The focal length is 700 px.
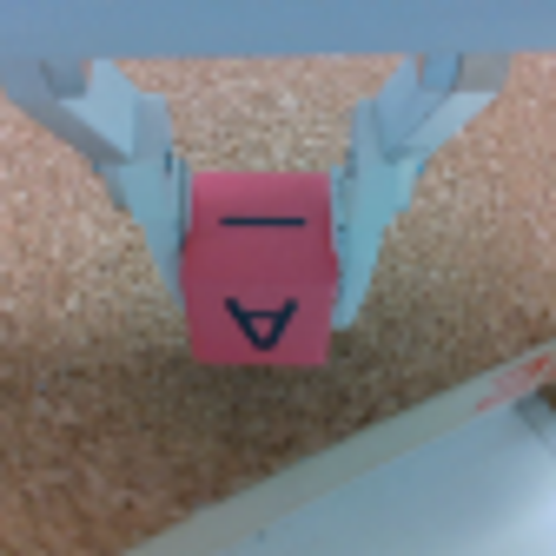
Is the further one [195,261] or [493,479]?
[493,479]

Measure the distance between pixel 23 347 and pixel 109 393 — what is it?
31 millimetres

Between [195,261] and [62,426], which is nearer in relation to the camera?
[195,261]

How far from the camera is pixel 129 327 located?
210 mm

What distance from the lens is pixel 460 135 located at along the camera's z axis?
0.260 metres

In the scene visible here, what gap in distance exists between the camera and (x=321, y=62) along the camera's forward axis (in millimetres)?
282

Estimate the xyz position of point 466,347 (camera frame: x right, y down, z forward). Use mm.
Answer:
(54, 21, 209)

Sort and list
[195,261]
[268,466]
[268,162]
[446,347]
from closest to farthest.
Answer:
1. [195,261]
2. [268,466]
3. [446,347]
4. [268,162]

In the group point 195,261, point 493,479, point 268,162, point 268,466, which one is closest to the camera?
point 195,261

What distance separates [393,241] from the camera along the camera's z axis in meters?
0.231

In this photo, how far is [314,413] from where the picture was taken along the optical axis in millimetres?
196

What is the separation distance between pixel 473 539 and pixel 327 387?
131 mm

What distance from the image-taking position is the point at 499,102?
0.271m

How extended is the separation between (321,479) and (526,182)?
4.96 inches

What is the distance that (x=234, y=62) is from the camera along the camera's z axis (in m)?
0.280

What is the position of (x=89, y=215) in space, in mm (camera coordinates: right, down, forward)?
(-65, -21, 234)

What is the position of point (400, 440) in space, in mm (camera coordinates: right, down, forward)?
(36, 50, 217)

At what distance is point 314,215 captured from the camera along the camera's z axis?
17.2cm

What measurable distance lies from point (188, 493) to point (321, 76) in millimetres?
172

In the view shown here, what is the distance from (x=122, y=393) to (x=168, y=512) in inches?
1.44

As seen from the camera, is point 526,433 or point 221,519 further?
point 526,433

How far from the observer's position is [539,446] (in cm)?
30.9

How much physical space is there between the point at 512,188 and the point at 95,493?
16.8 cm
